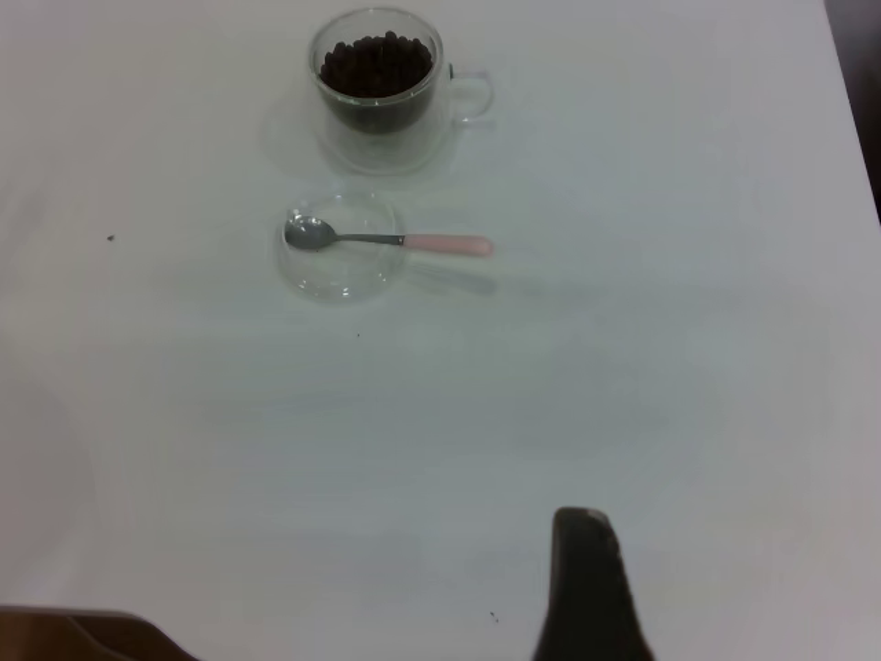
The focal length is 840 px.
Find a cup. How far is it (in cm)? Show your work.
Pixel: (390, 134)
Edge pixels: (320, 138), (440, 39)
Span in the image = √((440 - 320)² + (138 - 39)²) = 156 px
Physical span ≈ 10.9 cm
Depth = focal length · physical span / span in the image = 840 · 10.9 / 156 = 58.7 cm
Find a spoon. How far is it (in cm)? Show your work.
Pixel: (307, 233)
Edge pixels: (284, 229), (487, 255)
Span in the image = √((487 - 284)² + (255 - 229)²) = 205 px
Physical span ≈ 13.3 cm
Depth = focal length · physical span / span in the image = 840 · 13.3 / 205 = 54.5 cm
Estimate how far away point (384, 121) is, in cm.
52.8
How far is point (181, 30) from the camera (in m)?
0.629
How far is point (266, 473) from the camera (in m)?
0.470
